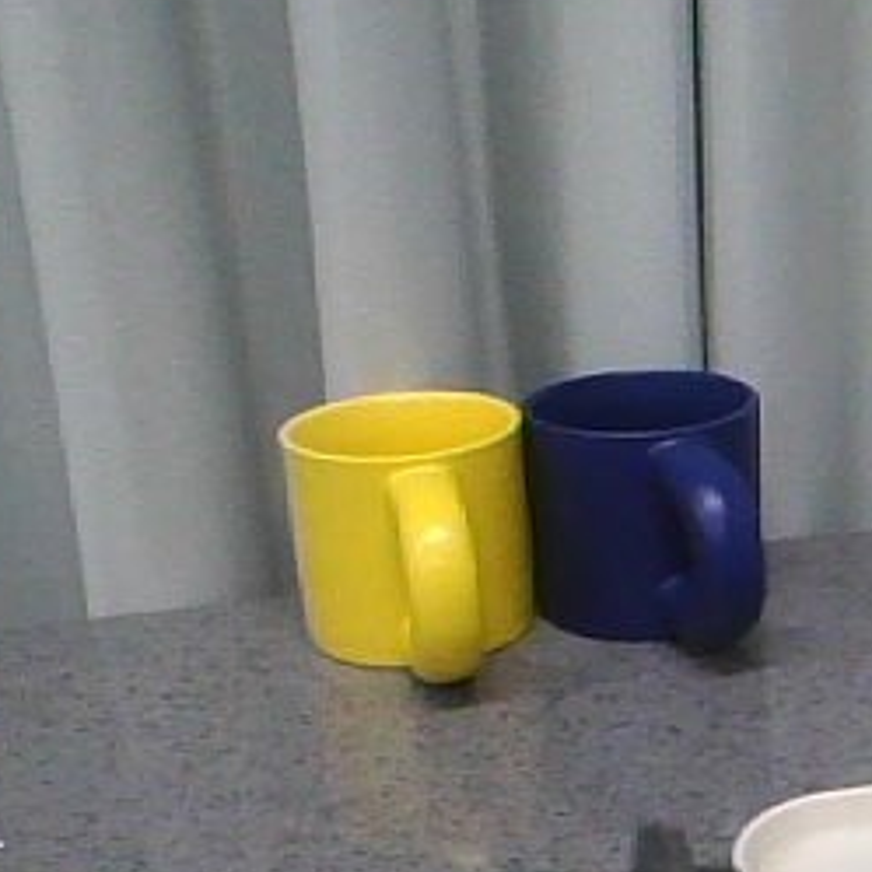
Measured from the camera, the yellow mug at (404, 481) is 58.7 centimetres away.
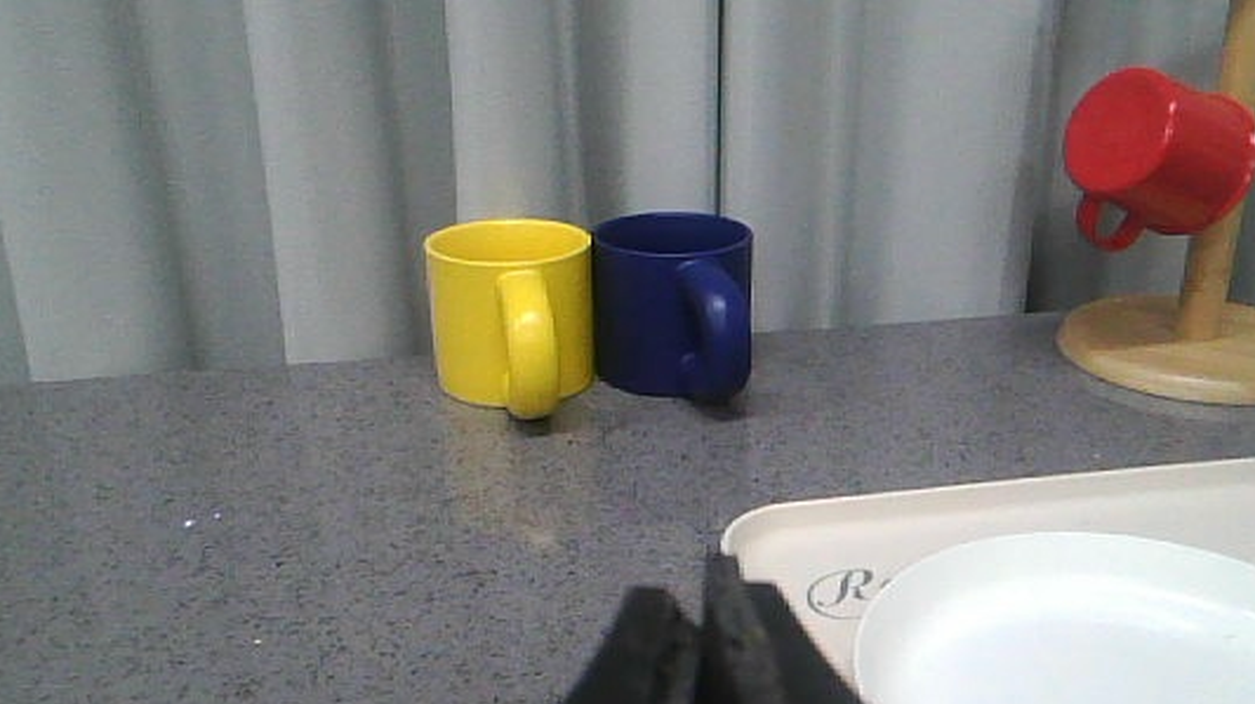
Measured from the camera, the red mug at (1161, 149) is 55.2 centimetres away.
